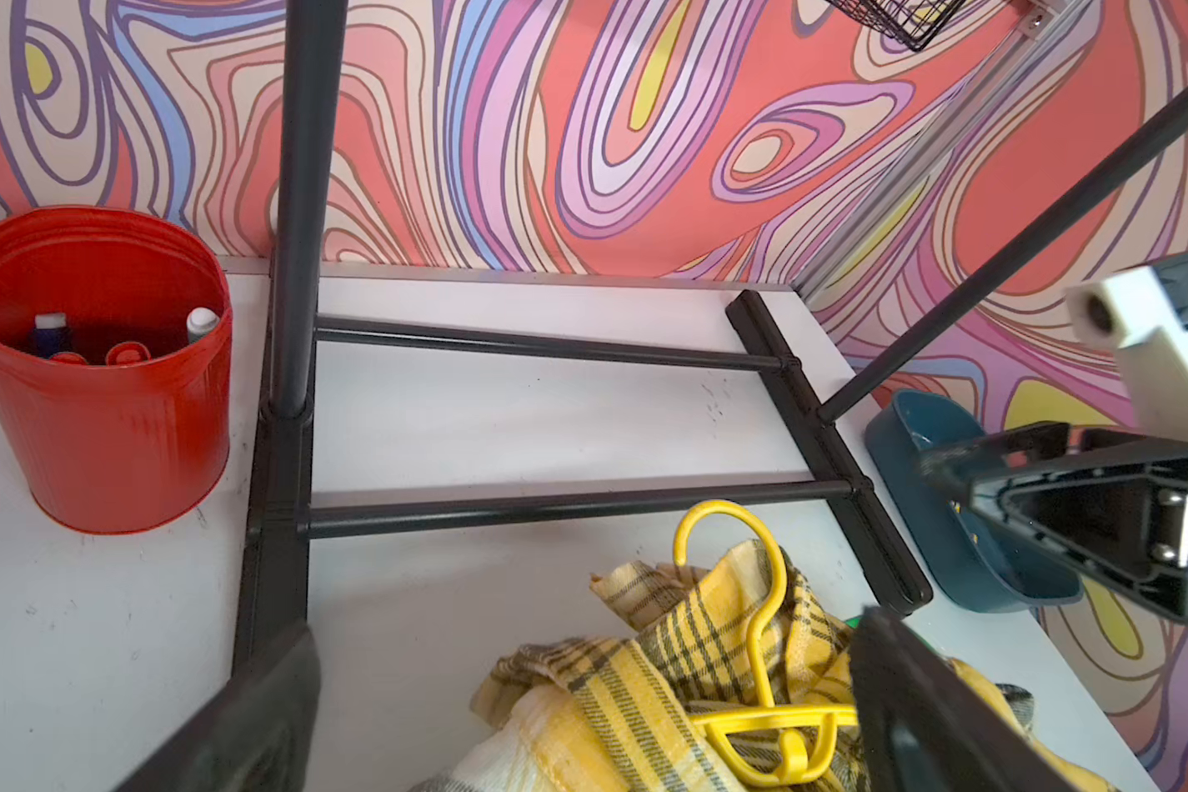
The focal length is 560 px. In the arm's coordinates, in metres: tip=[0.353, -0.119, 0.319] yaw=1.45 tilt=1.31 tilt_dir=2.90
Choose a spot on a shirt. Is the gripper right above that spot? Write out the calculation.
Shirt: at (677, 714)
Spot straight below the gripper: below the picture
Gap right in the picture ≈ 0.083 m
Gap up in the picture ≈ 0.021 m
Picture right, in the arm's axes = (cos(yaw), sin(yaw)) = (cos(1.45), sin(1.45)) = (0.121, 0.993)
Picture up, in the arm's axes = (-sin(yaw), cos(yaw)) = (-0.993, 0.121)
Move = gap right × picture right + gap up × picture up = 0.083 × (0.121, 0.993) + 0.021 × (-0.993, 0.121) = (-0.011, 0.085) m
New position = tip + move = (0.353, -0.119) + (-0.011, 0.085) = (0.342, -0.034) m
Distance to move = √((-0.011)² + 0.085²) = 0.086 m
Lined up (within 0.02 m)? 0.086 ≥ 0.02, so no
